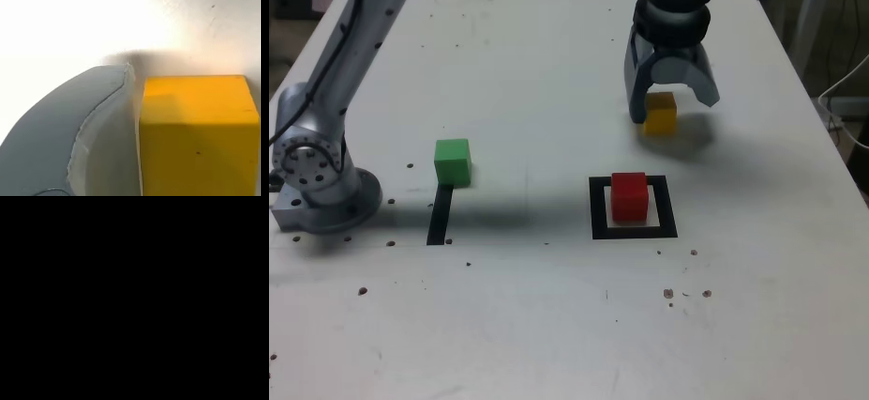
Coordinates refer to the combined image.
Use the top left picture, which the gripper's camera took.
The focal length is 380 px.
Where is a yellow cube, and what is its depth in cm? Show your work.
Location: (199, 147)
Edges: (140, 145), (259, 145)
Apparent span = 259 − 140 = 119 px
Real span ≈ 3.8 cm
Distance from the camera = focal length × real span ÷ apparent span = 380 × 3.8 ÷ 119 = 12.1 cm
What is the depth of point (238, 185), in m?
0.12
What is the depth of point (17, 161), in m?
0.08
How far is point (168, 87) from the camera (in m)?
0.15
